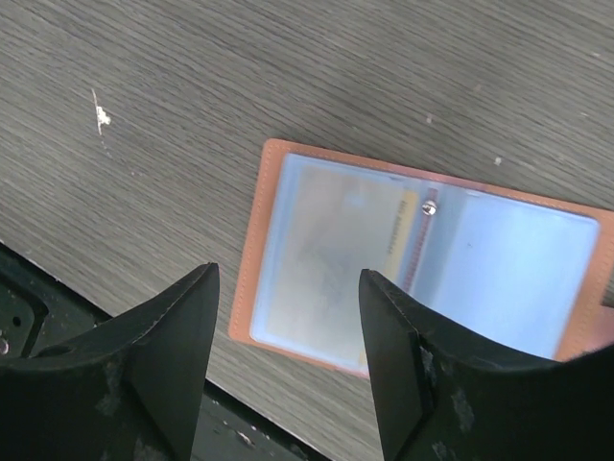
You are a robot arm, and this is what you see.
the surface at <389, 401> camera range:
10.5 cm
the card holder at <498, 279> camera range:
18.3 cm
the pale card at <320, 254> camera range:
19.7 cm
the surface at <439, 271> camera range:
18.7 cm
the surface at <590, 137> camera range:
17.4 cm
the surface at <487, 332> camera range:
18.7 cm
